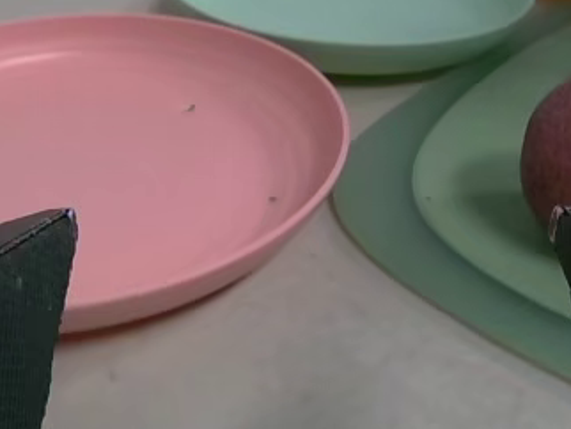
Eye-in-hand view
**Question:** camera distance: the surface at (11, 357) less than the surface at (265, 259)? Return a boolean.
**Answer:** True

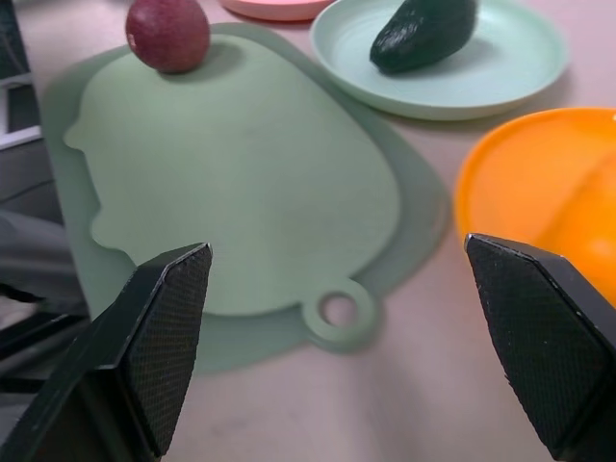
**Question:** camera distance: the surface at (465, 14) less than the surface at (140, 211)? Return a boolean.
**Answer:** False

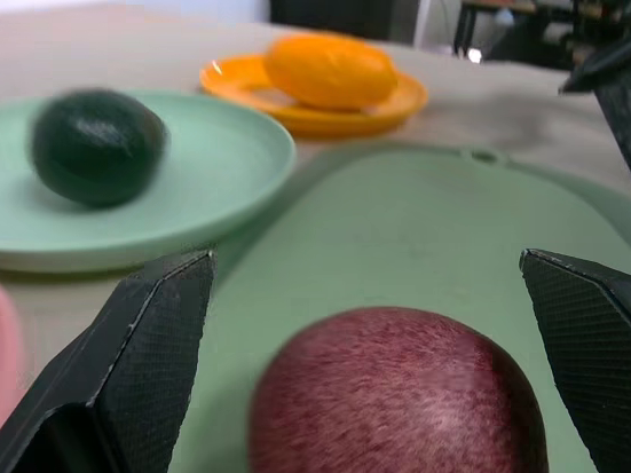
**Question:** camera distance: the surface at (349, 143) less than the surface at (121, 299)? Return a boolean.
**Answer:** False

